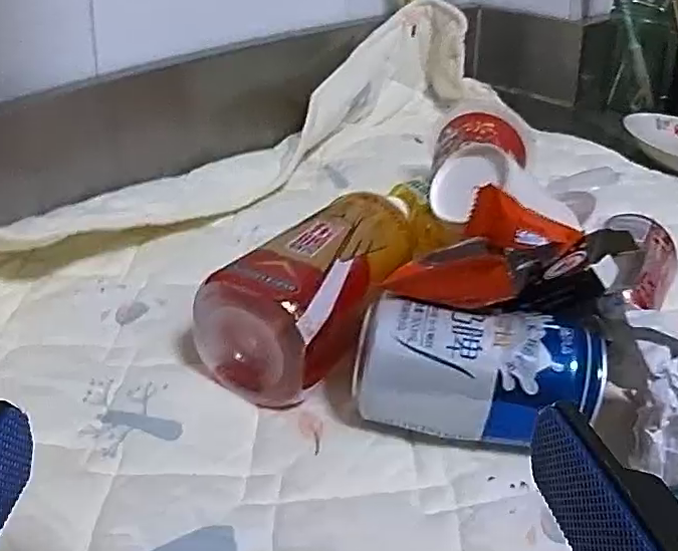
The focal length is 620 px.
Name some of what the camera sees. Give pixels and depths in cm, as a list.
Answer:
- orange wrapper (481, 254): 25.7 cm
- red-orange bottle (277, 308): 27.6 cm
- cream quilted cloth (96, 549): 22.4 cm
- paper cup (478, 158): 33.8 cm

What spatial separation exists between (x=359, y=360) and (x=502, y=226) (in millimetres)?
86

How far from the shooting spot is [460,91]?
27.47 inches

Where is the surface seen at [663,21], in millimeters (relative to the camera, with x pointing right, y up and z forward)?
(491, 363, 774)

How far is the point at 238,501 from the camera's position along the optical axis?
0.255m

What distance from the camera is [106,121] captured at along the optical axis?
435 millimetres

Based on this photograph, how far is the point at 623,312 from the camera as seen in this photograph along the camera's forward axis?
265mm

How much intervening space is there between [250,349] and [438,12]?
0.505m

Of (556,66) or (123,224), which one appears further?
(556,66)

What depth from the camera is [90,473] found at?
0.849 feet

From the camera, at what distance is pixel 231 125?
539 millimetres

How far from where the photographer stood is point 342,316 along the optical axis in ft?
0.985

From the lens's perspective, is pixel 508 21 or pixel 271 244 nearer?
pixel 271 244

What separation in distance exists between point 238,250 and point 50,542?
10.02 inches

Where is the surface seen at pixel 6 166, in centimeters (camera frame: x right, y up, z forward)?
(-22.7, 7.3, 37.7)

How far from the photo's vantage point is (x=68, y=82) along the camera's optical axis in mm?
415

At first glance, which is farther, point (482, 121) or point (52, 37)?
point (482, 121)

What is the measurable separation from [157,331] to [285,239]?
9.8cm
